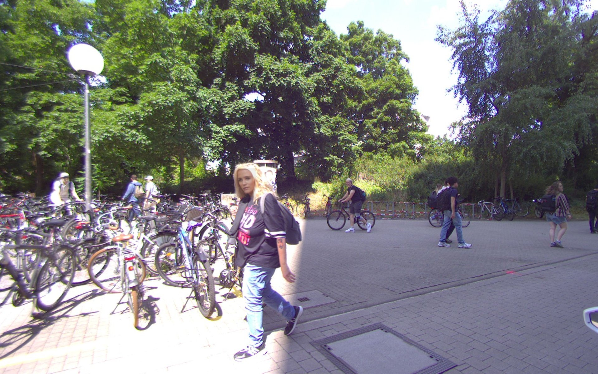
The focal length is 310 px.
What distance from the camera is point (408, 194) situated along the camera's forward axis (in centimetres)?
1781

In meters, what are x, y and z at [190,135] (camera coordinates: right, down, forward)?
(-4.92, -2.29, 13.65)

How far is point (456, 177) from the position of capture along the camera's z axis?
1833cm

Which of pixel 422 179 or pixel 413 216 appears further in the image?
pixel 422 179

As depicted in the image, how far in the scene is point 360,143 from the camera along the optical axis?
1122 inches

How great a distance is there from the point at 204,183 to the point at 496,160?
684 inches

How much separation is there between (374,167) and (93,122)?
1599 cm

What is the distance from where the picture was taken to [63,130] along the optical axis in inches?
669

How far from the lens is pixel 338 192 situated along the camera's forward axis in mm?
17501

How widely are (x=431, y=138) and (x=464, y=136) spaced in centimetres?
1013

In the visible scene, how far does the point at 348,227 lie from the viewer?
1046 cm

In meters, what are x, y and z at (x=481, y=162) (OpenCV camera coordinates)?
(10.40, -1.50, 17.72)

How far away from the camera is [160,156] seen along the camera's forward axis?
16476 millimetres

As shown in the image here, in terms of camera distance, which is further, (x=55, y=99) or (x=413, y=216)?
(x=55, y=99)

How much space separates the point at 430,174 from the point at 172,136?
15.1m

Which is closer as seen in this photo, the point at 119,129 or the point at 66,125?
the point at 119,129

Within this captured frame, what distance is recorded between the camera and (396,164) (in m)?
21.4

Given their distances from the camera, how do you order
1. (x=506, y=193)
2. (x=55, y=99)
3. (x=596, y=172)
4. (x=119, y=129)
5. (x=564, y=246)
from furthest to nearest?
(x=596, y=172), (x=506, y=193), (x=55, y=99), (x=119, y=129), (x=564, y=246)

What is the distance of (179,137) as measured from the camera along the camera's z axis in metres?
13.0

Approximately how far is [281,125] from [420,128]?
1753 centimetres

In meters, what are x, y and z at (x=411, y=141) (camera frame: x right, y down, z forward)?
(9.76, -4.08, 27.08)

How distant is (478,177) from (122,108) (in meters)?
17.8

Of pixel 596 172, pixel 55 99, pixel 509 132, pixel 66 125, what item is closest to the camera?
pixel 509 132
